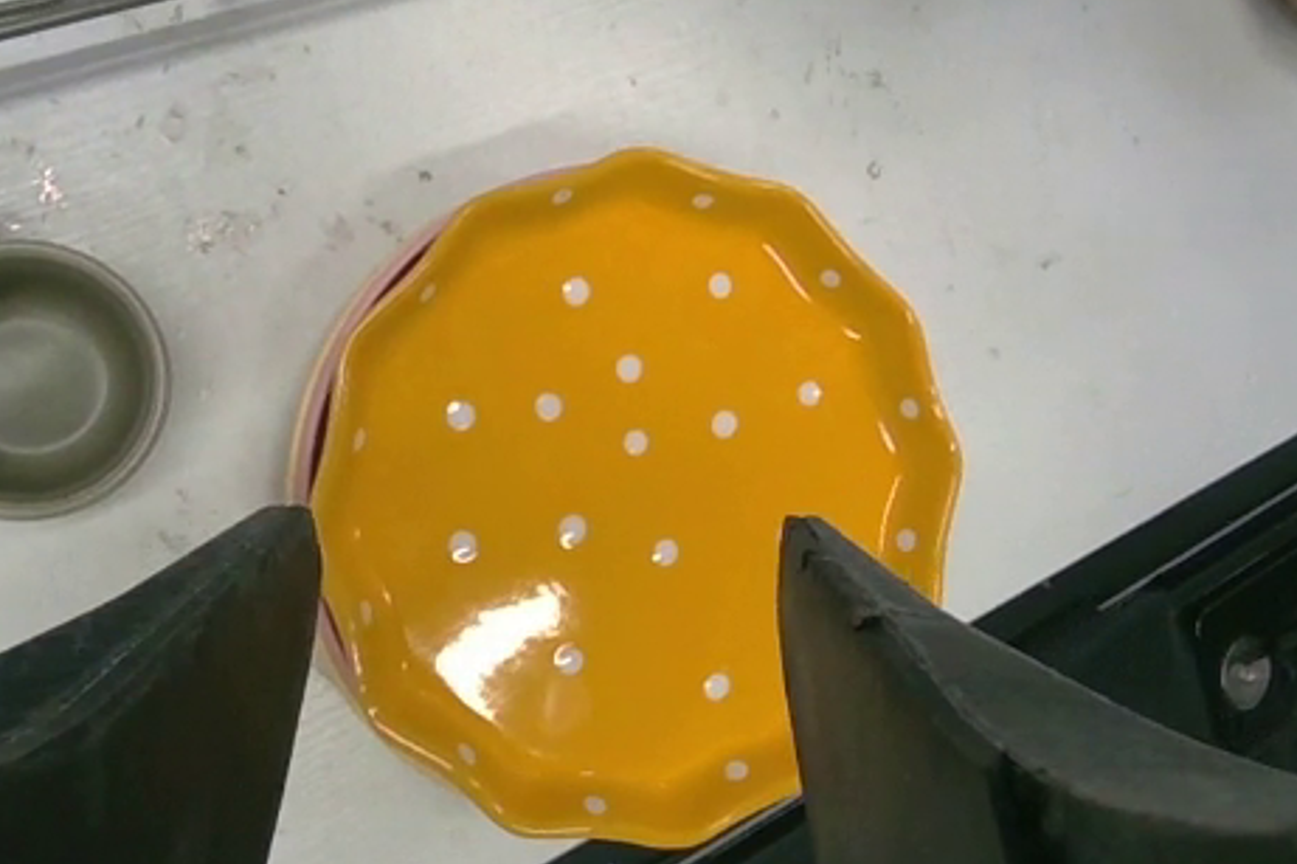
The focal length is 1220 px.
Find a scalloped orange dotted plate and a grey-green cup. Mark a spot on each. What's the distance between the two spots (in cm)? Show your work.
Scalloped orange dotted plate: at (640, 375), depth ≈ 35.8 cm
Grey-green cup: at (18, 353), depth ≈ 33.0 cm
Offset in the image plane ≈ 17.0 cm
Depth offset = 35.8 − 33.0 = 2.8 cm
Total distance = √(offset in the image plane² + depth offset²) = √(17.0² + 2.8²) = 17.2 cm
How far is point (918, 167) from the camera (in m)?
0.46
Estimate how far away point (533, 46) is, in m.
0.40
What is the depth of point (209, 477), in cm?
35.7
